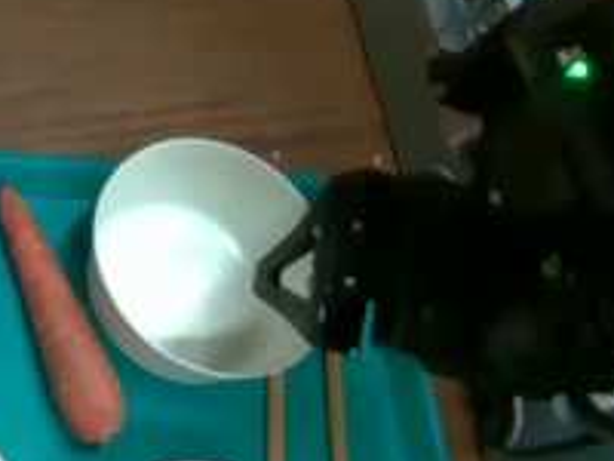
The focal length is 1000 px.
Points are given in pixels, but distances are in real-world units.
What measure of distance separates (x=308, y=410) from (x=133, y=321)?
0.393 ft

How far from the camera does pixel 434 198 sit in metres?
0.373

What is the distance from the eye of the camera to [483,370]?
14.82 inches

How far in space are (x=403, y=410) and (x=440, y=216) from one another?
0.185 meters

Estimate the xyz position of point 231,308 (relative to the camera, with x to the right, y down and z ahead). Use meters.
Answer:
(-0.036, 0.037, 0.472)

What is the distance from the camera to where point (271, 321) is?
1.555ft

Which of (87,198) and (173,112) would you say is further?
(173,112)

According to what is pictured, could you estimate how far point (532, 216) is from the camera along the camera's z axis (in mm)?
351

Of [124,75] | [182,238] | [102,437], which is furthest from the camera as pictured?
[124,75]

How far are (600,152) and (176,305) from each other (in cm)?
20.7

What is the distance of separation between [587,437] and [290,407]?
139 millimetres

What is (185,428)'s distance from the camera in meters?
0.466

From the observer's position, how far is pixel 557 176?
331mm

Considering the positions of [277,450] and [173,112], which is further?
[173,112]

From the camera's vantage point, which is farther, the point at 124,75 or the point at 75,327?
the point at 124,75

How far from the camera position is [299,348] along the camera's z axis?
46.4 cm

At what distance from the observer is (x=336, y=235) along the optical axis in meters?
0.380

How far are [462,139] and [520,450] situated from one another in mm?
161

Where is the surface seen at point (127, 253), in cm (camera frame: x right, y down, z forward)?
(-8.1, 1.0, 44.6)

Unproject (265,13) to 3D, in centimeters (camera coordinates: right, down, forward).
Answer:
(-2.7, -12.7, 61.0)

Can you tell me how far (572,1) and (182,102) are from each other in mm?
286

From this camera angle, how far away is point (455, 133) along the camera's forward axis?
22.33 inches

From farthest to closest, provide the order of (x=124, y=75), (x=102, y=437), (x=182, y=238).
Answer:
(x=124, y=75) → (x=182, y=238) → (x=102, y=437)
